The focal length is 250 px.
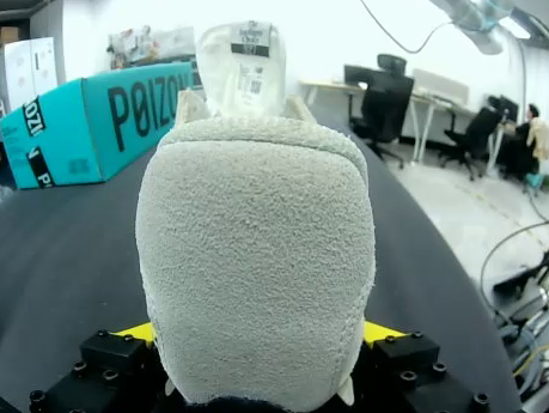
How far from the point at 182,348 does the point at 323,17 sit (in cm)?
330.3

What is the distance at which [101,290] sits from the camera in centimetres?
14.6

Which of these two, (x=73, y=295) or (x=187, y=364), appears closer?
(x=187, y=364)

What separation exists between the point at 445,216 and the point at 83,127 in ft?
6.974

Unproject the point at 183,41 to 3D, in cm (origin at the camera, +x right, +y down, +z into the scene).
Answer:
(-96.3, -184.8, 222.5)

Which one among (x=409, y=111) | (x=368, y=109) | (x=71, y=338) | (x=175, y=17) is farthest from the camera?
(x=409, y=111)

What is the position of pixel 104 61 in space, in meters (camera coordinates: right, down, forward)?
(-2.302, -2.088, 2.498)

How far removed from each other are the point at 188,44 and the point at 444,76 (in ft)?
10.856

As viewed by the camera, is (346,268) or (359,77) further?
(359,77)

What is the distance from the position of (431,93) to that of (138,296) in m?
3.783

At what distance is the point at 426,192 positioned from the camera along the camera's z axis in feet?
6.448

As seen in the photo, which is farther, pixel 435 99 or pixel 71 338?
pixel 435 99

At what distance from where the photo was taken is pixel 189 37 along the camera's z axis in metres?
2.211

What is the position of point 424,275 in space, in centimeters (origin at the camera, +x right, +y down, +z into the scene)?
(11.6, 5.1, 16.5)

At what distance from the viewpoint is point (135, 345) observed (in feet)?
0.222

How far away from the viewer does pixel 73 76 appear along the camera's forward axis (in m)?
2.133

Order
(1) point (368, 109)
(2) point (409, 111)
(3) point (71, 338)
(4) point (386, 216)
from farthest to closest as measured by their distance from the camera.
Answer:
(2) point (409, 111), (1) point (368, 109), (4) point (386, 216), (3) point (71, 338)

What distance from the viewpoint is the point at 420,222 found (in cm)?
22.8

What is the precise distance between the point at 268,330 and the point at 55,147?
0.411 metres

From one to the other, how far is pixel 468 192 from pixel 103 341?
288.9 cm

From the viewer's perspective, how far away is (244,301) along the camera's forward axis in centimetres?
5.8

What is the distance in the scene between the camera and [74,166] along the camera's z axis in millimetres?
289

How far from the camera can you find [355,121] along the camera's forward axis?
7.597 ft
